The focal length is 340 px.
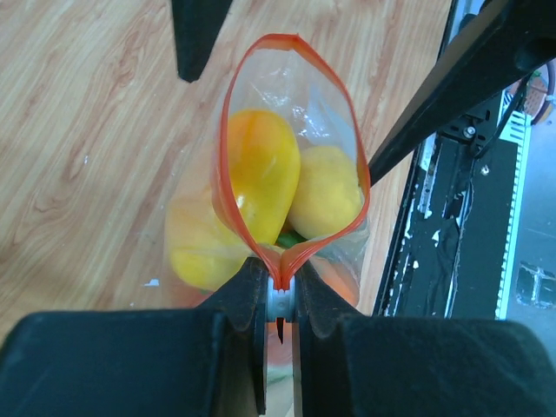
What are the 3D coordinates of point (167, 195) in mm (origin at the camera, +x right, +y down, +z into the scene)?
(-127, -18, 371)

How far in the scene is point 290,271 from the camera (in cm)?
11.0

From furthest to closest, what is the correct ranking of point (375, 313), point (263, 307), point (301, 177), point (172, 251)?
point (375, 313) > point (301, 177) > point (172, 251) > point (263, 307)

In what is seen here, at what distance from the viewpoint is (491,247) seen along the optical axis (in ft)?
1.25

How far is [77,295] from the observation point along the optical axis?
0.34 metres

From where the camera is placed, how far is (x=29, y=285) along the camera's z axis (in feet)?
1.10

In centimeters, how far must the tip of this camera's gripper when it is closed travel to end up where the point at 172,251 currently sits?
6.2

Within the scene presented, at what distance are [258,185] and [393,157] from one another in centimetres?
7.5

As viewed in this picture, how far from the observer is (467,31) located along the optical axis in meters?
0.10

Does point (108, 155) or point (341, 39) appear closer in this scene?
point (108, 155)

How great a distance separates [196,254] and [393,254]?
0.27m

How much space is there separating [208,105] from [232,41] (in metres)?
0.10

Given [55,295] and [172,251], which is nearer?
[172,251]

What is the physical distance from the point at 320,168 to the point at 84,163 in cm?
29.2

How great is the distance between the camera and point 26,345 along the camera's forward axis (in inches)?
1.30

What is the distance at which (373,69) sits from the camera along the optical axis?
1.440ft

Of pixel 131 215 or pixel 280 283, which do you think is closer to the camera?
pixel 280 283

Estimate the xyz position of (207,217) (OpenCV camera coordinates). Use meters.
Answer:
(-0.037, 0.003, 0.166)

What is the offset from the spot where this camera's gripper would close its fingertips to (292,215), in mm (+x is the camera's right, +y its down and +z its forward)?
(6, -16, 69)

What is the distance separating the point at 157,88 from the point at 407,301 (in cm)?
37.8

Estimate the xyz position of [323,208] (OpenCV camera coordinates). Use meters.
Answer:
(0.025, -0.002, 0.208)

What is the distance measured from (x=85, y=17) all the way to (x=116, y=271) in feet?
1.07

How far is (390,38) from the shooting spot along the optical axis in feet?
1.49

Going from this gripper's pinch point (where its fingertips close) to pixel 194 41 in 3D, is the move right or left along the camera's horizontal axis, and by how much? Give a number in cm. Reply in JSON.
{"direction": "left", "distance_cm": 3.6}

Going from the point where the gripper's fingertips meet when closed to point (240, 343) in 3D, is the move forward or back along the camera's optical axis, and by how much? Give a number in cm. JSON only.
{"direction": "back", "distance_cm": 10.5}

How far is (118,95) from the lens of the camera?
399 millimetres

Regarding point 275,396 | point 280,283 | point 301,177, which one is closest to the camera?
point 280,283
